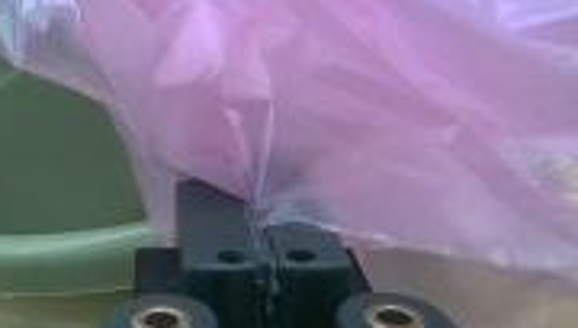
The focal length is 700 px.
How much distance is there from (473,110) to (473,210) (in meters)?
0.02

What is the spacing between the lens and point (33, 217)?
0.913 feet

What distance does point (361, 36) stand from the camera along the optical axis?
109mm

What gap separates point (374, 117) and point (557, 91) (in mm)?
29

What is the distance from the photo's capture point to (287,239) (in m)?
0.10

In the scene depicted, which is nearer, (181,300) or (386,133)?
(181,300)

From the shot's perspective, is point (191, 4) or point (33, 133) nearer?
point (191, 4)

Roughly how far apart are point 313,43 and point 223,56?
0.01 m

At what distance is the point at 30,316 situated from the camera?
0.15 meters

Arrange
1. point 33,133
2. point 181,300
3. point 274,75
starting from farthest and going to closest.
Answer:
point 33,133, point 274,75, point 181,300

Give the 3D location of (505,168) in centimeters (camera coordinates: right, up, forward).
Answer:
(3.4, -0.1, 11.7)

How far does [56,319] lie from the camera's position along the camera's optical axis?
15.4cm

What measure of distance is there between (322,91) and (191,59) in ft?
0.07

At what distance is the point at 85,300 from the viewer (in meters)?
0.14

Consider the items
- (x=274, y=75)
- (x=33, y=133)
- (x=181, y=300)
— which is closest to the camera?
(x=181, y=300)

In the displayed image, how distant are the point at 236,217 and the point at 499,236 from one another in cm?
4.5

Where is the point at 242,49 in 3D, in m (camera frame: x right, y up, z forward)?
(-0.008, 0.018, 0.109)

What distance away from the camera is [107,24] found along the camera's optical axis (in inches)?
4.85

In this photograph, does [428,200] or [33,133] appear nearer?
[428,200]

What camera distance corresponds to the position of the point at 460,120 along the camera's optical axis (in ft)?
0.38

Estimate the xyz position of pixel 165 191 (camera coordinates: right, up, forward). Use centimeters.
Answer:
(-2.1, -0.5, 11.8)

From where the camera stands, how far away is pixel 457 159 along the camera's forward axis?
11.5 centimetres
